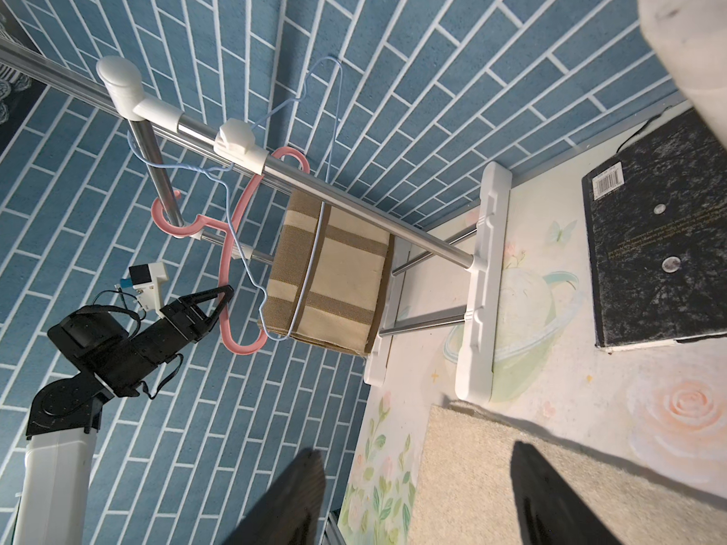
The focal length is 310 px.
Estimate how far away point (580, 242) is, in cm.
39.7
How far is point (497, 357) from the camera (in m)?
0.457
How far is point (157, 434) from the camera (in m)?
0.643
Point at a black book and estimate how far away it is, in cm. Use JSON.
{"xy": [699, 269], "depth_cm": 26.4}
